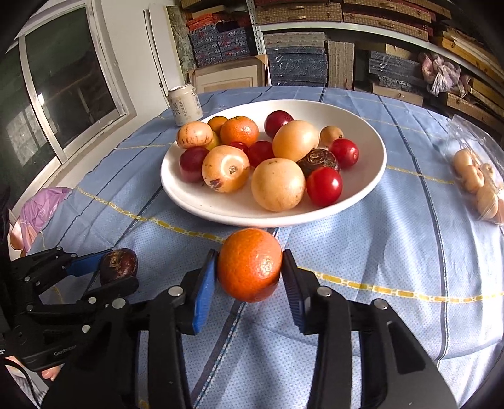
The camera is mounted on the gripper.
Determine whether the orange at (249, 261) is wider than 0.89 in.
Answer:
yes
The white bowl and the orange at (249, 261): which is further from the camera? Reply in plain English.
Answer:
The white bowl, by depth.
